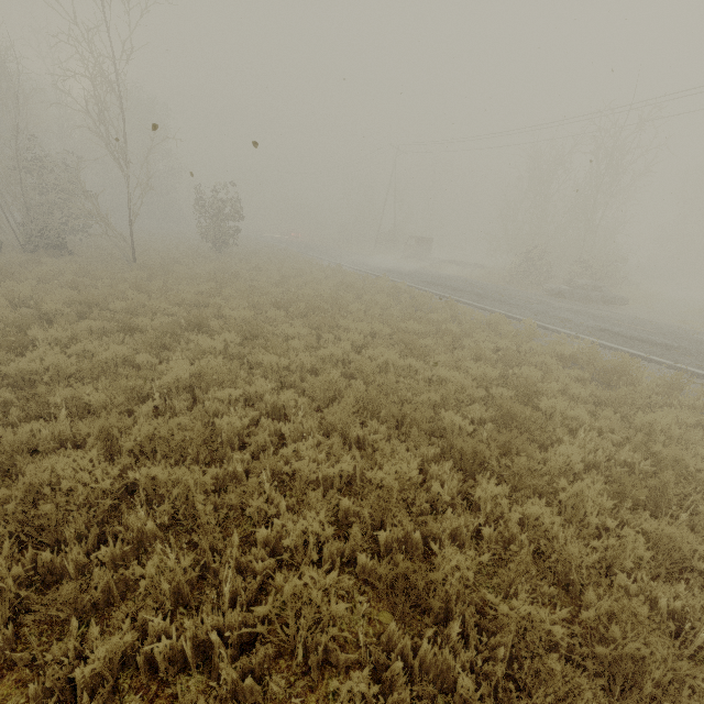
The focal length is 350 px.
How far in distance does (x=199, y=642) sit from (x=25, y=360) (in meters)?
6.12

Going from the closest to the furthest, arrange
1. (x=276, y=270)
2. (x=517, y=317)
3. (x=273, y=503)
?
(x=273, y=503) < (x=517, y=317) < (x=276, y=270)

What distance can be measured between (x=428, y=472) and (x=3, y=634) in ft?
14.5

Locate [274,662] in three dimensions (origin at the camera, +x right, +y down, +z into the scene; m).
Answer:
(-0.61, 2.45, 2.77)

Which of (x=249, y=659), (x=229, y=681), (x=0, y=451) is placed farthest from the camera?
(x=0, y=451)

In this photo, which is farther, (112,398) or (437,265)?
(437,265)

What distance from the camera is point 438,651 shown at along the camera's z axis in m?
2.63

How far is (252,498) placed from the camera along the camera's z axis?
410 cm

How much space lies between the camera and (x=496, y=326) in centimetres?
1199

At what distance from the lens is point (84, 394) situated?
5223 millimetres

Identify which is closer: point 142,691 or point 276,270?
point 142,691

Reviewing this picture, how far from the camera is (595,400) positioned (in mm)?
7426

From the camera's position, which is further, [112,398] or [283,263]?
[283,263]

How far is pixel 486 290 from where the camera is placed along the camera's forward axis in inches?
769

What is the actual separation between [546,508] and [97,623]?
4.42 meters

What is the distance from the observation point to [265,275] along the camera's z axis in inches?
717

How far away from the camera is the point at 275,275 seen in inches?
714

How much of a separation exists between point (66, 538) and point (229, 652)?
214cm

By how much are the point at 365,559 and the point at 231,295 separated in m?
11.3

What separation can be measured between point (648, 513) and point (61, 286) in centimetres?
1628

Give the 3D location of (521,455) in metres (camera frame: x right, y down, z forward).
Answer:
(2.42, 1.48, 5.02)

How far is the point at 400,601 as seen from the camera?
3135 mm

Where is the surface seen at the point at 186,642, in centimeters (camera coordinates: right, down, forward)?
(-125, 219, 265)
